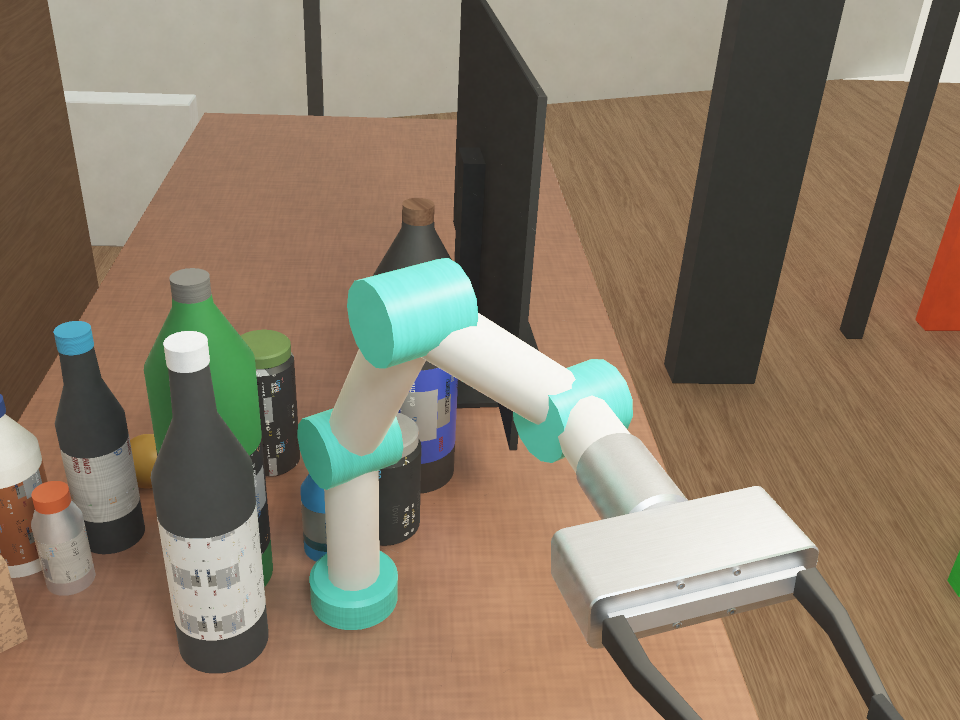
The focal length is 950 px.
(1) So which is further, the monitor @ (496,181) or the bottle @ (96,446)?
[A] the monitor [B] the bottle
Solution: A
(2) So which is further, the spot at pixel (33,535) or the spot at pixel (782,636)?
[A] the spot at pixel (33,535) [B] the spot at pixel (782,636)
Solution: B
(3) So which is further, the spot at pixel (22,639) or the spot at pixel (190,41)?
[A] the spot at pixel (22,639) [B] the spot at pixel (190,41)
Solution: B
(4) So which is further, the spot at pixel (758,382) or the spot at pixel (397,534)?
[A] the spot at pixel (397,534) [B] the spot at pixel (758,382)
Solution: B
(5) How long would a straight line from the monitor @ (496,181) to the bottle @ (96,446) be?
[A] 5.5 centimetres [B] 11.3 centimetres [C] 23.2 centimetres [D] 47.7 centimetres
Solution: D
